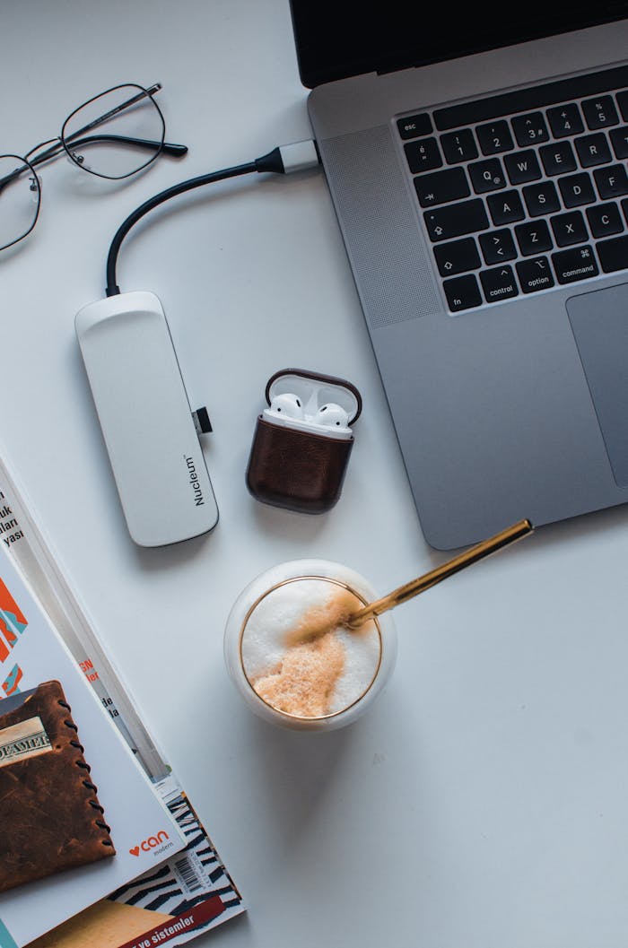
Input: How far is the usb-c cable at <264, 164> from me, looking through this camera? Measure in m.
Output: Approximately 0.716 meters
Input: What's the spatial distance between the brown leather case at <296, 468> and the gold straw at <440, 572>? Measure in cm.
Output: Approximately 13.6 centimeters
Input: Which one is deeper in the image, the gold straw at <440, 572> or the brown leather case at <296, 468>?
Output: The brown leather case
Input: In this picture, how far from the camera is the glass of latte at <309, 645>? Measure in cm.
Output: Approximately 64.8 centimeters
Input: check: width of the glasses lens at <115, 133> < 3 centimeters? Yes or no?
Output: No
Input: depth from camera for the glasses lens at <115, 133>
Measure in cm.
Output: Approximately 72.9 centimeters
